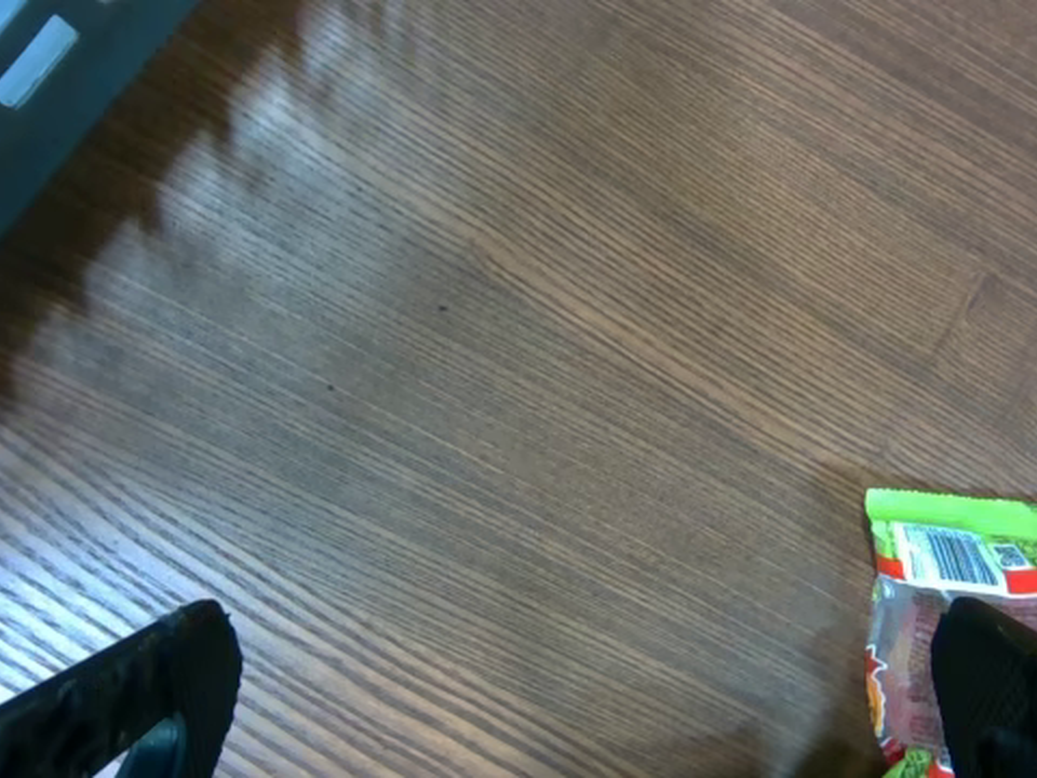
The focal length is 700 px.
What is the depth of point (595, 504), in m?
0.245
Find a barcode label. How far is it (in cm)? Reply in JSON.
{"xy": [945, 554], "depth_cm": 25.4}
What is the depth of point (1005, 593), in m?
0.256
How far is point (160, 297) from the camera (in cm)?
23.2
